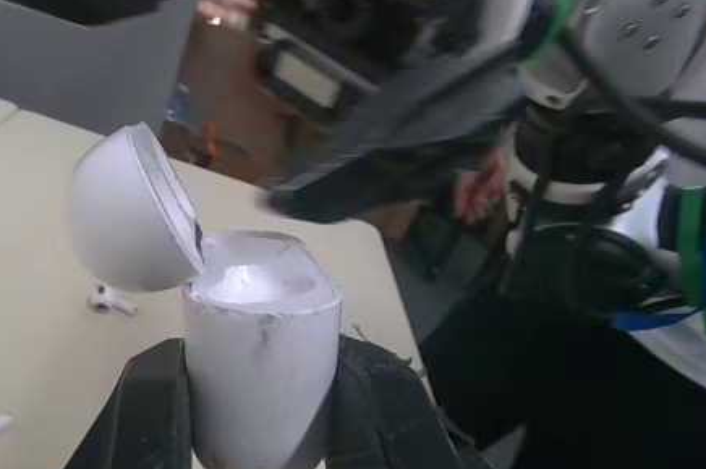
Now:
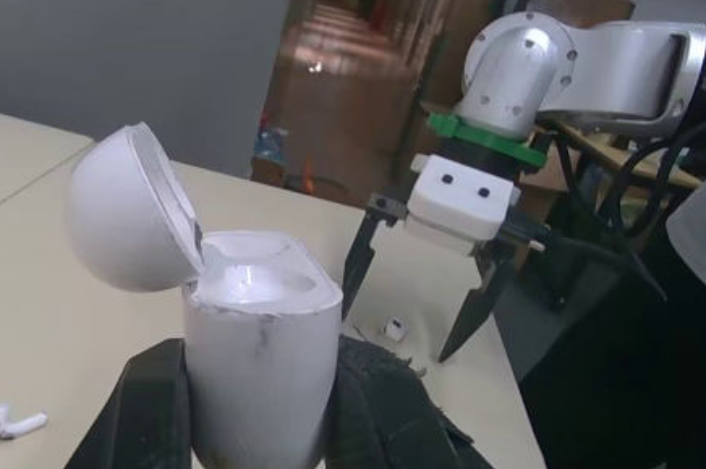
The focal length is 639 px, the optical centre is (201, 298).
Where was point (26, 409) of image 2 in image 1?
out of view
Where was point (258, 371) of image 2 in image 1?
moved
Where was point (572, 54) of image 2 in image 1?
moved
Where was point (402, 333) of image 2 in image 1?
hidden
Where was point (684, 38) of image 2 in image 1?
moved
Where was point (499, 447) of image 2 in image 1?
hidden
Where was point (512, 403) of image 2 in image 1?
hidden
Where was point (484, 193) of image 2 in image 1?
moved
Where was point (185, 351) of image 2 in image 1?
on the gripper
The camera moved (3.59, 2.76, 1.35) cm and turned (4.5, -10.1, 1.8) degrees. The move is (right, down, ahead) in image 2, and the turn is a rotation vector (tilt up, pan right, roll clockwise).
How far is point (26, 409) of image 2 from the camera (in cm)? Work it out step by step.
Same point in image 1: out of view, so can't triangulate
Depth by eye ≈ 29.7 cm
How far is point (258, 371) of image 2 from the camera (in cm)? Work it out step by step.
Same point in image 1: it moved, so can't triangulate
Depth by eye ≈ 7.5 cm
